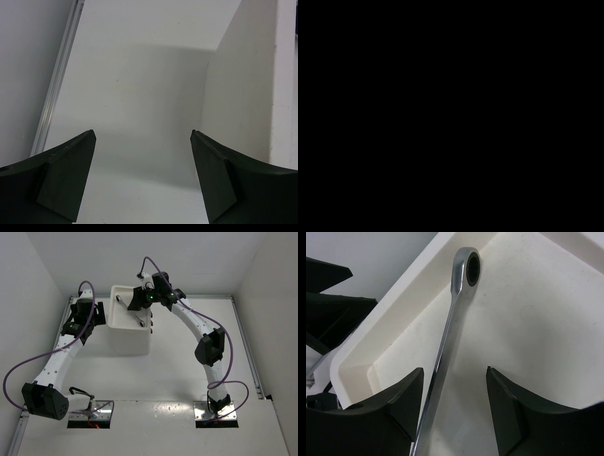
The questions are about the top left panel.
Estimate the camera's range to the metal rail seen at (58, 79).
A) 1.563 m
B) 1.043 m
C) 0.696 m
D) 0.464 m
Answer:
D
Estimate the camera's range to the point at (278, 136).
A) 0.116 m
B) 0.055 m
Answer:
A
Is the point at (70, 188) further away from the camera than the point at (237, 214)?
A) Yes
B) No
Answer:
A
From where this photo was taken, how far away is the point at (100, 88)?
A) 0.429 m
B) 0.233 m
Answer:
A
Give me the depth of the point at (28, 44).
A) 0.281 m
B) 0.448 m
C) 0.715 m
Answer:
B
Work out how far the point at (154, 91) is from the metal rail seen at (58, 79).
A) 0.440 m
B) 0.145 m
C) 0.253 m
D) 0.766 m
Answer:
C
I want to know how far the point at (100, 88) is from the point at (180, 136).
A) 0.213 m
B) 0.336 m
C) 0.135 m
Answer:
A
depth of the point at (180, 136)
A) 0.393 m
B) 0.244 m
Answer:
A
